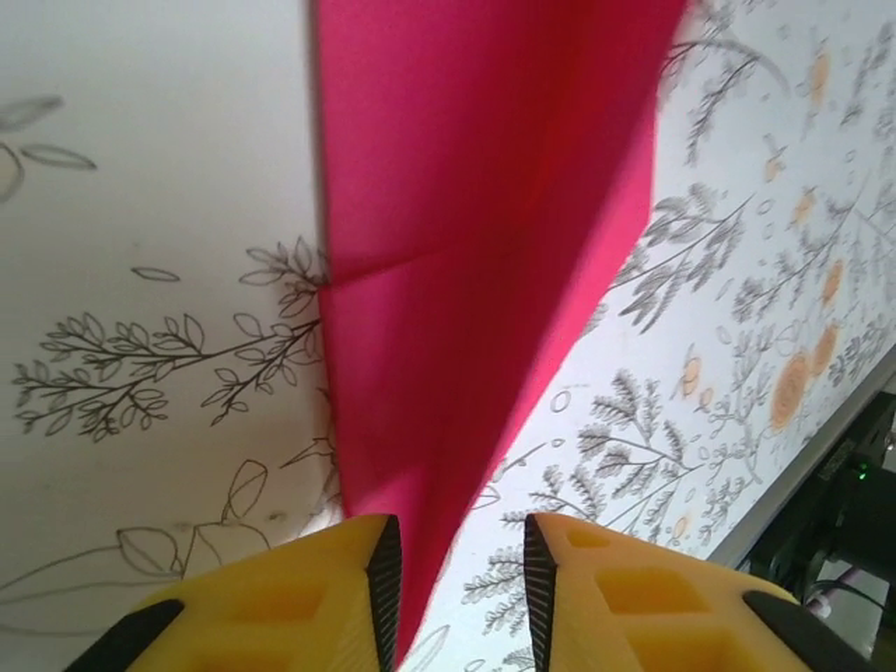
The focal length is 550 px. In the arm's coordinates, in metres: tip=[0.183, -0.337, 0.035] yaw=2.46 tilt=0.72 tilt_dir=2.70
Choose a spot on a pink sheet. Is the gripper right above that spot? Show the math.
Pink sheet: at (490, 147)
Where the gripper would land: (395, 487)
Error right in the image: about 0.024 m
Error up in the image: about 0.064 m
Image right, in the arm's axes = (cos(yaw), sin(yaw)) = (cos(2.46), sin(2.46)) = (-0.777, 0.630)
Image up, in the arm's axes = (-sin(yaw), cos(yaw)) = (-0.630, -0.777)
Move = error right * image right + error up * image up = 0.024 * (-0.777, 0.630) + 0.064 * (-0.630, -0.777) = (-0.059, -0.035) m
Target = tip + move = (0.183, -0.337) + (-0.059, -0.035) = (0.124, -0.372) m
Length of the move = sqrt((-0.059)^2 + (-0.035)^2) = 0.069 m
Lined up (within 0.02 m)? 0.069 >= 0.02, so no
